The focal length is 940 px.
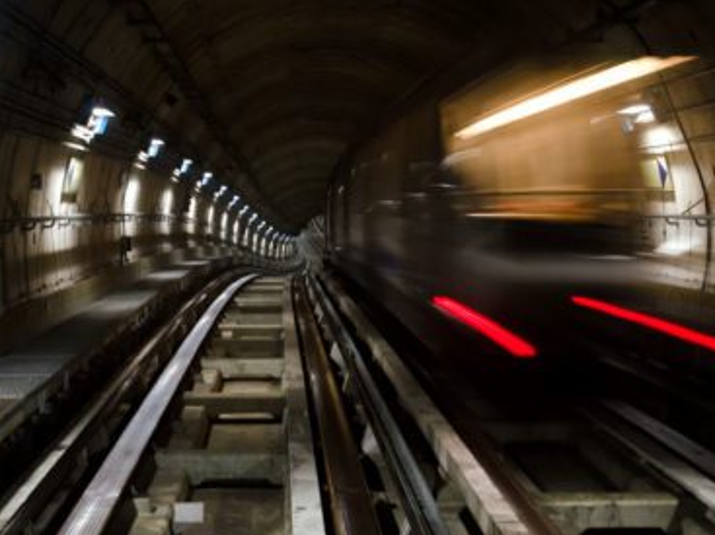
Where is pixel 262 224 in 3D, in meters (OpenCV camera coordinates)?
(-5.59, -2.50, 55.06)

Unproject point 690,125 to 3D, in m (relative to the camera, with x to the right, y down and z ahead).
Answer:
(4.55, -1.94, 13.16)

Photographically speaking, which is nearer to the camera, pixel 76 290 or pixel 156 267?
pixel 76 290

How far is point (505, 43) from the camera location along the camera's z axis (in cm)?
861

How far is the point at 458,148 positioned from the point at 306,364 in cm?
493

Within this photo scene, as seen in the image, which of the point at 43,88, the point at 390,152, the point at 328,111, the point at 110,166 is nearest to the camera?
the point at 43,88

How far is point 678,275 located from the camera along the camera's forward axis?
14.7 m

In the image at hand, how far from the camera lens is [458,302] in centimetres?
856

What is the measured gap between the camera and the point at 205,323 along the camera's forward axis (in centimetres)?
1570

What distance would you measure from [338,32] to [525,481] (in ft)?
34.8

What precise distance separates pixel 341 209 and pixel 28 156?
40.2 feet

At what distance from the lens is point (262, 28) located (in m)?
15.4

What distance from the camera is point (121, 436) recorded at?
804cm

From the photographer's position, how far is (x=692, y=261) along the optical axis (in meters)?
14.3

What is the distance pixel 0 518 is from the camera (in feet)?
19.7

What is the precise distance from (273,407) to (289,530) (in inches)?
153

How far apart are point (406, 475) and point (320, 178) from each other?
3338cm

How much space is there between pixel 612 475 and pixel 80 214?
9287mm

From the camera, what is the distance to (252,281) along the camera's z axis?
94.8 feet

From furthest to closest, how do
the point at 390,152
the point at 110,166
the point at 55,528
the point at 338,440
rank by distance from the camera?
the point at 110,166 > the point at 390,152 > the point at 338,440 > the point at 55,528

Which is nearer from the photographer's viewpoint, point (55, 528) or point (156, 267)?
point (55, 528)

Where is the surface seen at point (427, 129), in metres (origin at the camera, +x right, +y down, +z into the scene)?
(0.71, -1.42, 9.75)

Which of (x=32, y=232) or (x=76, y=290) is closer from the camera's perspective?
(x=32, y=232)
